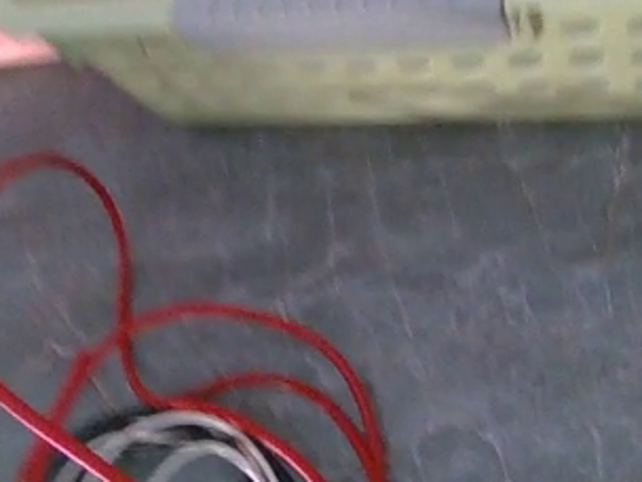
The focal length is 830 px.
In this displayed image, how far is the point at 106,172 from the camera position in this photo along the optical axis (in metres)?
0.30

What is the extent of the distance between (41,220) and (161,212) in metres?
0.05

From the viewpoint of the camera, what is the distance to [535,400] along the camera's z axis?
21.6 cm

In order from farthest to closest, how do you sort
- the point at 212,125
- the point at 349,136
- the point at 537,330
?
1. the point at 212,125
2. the point at 349,136
3. the point at 537,330

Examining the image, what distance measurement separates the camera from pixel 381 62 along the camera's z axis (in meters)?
0.21

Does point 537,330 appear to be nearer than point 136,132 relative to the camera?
Yes

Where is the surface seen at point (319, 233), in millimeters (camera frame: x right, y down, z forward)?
(0, -2, 257)

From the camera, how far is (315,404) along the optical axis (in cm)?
23.9

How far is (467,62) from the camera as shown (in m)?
0.21

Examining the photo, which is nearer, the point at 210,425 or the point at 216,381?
the point at 210,425

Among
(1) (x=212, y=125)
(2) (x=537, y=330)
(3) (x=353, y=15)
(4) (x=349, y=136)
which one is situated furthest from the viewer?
(1) (x=212, y=125)

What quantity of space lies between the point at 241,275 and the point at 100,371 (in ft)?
0.19

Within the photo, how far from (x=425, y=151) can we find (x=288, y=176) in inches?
1.82

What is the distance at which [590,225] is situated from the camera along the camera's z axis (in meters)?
0.23

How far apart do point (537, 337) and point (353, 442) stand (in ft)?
0.19

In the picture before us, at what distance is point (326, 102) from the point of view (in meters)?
0.25

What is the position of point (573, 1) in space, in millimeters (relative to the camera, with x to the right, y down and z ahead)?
(49, -47, 158)

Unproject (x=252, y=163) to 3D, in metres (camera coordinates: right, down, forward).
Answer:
(-0.023, -0.026, 0.276)

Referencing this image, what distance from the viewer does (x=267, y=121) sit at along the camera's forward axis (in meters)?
0.27

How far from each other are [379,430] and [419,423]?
11 millimetres

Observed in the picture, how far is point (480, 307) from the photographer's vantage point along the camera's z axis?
0.753 feet

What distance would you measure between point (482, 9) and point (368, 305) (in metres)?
0.10

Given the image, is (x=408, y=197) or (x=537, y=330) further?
(x=408, y=197)
